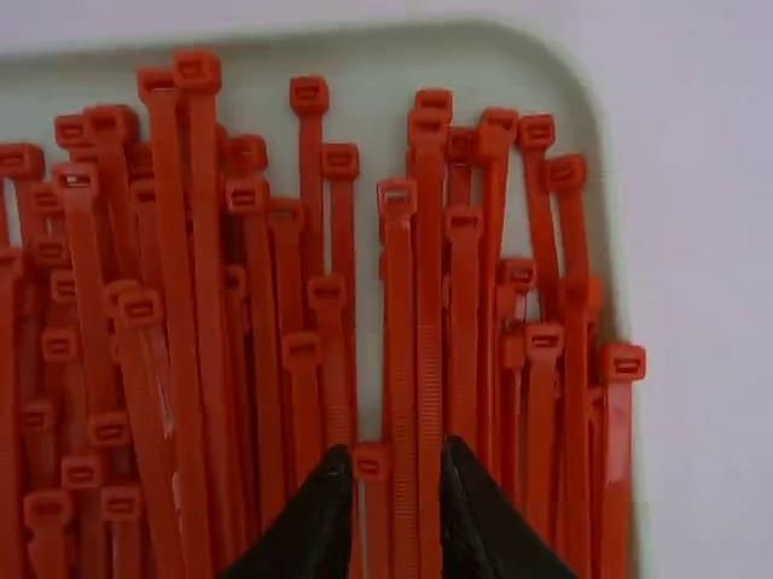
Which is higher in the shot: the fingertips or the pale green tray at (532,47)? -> The pale green tray at (532,47).
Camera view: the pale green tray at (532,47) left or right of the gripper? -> Right.
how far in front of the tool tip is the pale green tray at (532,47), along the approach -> About 6 cm.
